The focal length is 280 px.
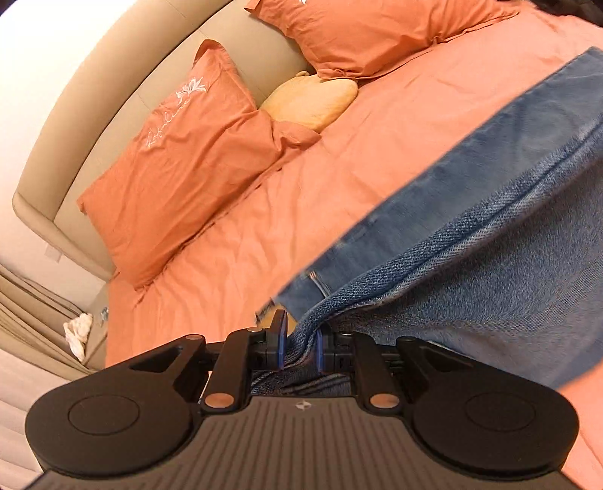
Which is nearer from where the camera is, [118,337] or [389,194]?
[389,194]

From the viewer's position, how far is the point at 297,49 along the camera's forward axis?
631 mm

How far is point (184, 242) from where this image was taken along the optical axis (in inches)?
26.28

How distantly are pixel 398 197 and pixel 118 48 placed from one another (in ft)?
2.859

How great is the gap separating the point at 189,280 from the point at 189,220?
147 mm

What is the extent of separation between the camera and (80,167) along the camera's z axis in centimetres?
70.7

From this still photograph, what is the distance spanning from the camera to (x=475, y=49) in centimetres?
40.9

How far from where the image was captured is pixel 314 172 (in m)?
0.505

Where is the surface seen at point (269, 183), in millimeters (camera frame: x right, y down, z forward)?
(-68, -143, 581)

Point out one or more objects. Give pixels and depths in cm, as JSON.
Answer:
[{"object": "orange bed sheet", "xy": [302, 196], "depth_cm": 48.8}, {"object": "beige headboard", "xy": [113, 87], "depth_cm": 59.2}, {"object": "yellow cushion", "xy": [313, 100], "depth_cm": 56.7}]

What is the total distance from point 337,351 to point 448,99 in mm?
497

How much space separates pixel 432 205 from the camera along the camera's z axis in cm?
30.5

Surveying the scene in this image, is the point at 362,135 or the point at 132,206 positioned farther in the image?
the point at 132,206

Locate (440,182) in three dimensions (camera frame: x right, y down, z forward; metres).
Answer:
(0.176, -0.085, 0.309)

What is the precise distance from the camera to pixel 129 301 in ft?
2.439

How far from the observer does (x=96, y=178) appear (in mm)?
737
